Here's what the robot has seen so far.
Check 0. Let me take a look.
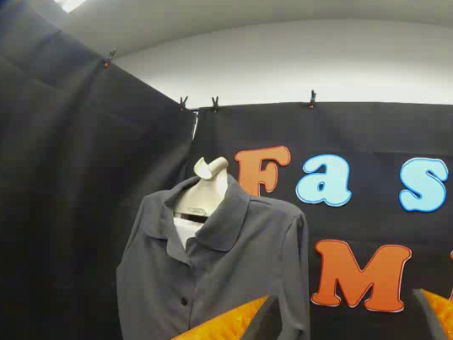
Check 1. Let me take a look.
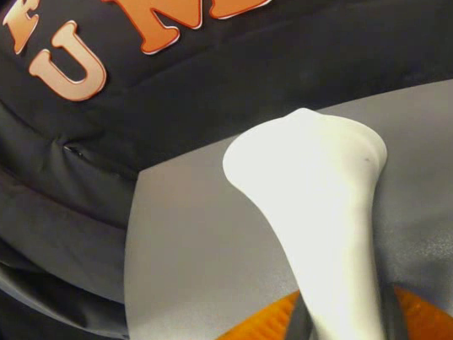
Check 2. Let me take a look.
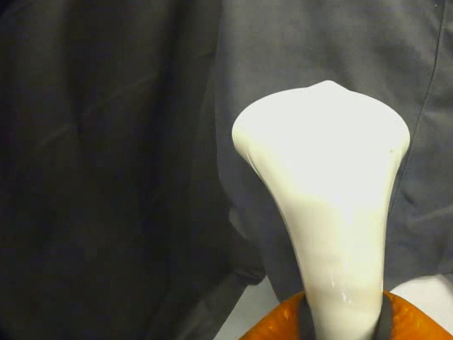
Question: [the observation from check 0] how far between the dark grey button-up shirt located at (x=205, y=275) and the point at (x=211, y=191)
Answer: 192 millimeters

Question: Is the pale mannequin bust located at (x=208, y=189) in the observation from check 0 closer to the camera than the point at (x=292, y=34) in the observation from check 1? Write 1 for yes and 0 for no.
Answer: 1

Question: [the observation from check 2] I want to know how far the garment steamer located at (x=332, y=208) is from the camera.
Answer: 108 millimeters

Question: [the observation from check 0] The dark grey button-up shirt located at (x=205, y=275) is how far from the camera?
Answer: 477 millimeters

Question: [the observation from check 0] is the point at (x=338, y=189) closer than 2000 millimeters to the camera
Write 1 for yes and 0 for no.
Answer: 1

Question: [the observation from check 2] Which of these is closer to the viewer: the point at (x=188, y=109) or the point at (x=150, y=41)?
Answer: the point at (x=150, y=41)

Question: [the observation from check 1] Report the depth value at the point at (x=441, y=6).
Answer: 466 millimeters

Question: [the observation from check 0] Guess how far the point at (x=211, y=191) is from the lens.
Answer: 569 millimeters

